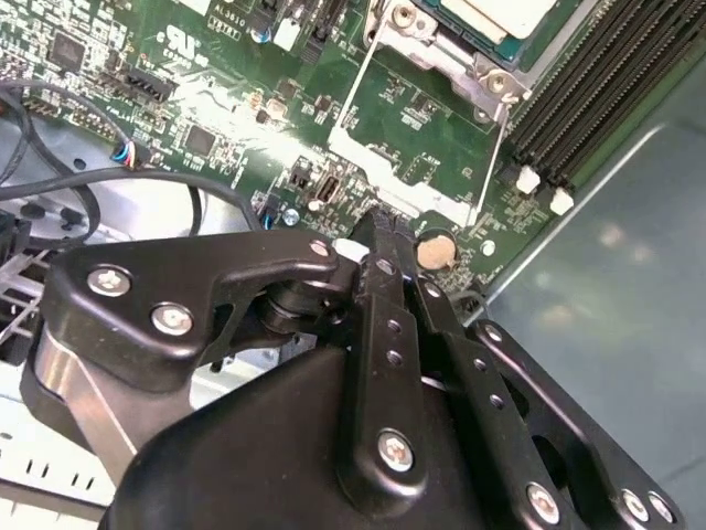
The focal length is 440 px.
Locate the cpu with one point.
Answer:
(499, 12)

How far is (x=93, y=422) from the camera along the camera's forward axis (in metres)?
0.066

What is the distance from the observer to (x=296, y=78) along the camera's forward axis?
0.179 m

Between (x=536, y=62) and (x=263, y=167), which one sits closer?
(x=536, y=62)

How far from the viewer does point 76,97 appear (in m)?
0.163

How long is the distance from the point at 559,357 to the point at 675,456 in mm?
59

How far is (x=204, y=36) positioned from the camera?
0.170 meters

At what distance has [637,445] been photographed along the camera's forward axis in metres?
0.133

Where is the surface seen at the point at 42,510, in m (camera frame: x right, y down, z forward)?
(-0.145, 0.116, 0.203)

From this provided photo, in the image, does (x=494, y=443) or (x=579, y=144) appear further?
(x=579, y=144)

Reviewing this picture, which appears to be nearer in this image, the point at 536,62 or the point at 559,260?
the point at 536,62

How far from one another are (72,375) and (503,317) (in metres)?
0.194

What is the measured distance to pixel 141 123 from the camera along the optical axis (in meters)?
0.188

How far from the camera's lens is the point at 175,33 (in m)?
0.169

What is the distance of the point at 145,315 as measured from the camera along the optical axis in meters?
0.067

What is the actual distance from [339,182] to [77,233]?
14.6cm

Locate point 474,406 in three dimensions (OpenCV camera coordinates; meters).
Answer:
(0.023, 0.027, 0.081)

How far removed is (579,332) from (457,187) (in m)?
0.083
